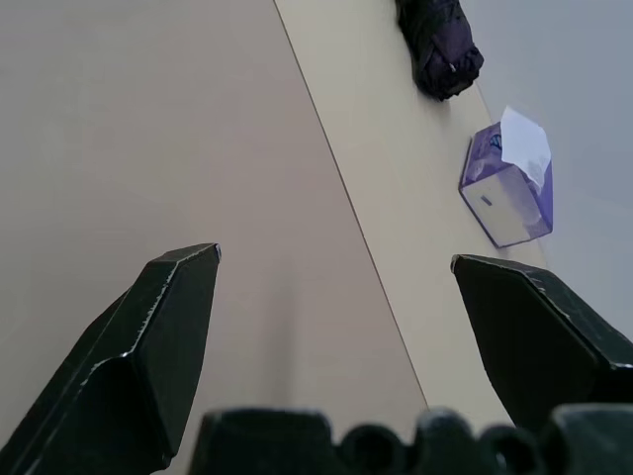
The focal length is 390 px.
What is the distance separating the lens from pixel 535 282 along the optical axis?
0.230 feet

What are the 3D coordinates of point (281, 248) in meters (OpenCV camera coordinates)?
(-0.016, 0.006, 0.201)

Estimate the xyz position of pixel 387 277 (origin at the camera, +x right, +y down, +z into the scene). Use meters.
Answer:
(0.051, 0.028, 0.270)

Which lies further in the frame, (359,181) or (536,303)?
(359,181)

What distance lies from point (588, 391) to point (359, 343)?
0.571 feet

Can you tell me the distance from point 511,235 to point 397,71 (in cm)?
21.1

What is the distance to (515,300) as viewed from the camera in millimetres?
74

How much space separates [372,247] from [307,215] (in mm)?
63

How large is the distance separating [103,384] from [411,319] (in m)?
0.244

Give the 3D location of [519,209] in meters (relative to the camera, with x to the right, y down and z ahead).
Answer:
(0.211, -0.028, 0.400)

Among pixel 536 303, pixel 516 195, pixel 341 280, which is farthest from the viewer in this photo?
pixel 516 195

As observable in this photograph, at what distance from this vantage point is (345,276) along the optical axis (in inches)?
9.36

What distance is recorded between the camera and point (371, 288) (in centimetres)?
25.4

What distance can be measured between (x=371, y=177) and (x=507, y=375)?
0.750 ft

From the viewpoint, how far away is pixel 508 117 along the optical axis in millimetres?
438

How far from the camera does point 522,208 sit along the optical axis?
1.307 feet

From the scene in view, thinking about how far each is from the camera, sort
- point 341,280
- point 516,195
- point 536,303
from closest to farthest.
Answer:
point 536,303 → point 341,280 → point 516,195

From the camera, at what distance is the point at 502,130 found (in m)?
0.420

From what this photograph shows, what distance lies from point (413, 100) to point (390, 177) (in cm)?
13.2

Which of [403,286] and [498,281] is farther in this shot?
[403,286]

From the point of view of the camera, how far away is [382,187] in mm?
301

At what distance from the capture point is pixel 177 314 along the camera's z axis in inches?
2.74

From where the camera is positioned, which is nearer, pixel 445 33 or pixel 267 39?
pixel 267 39
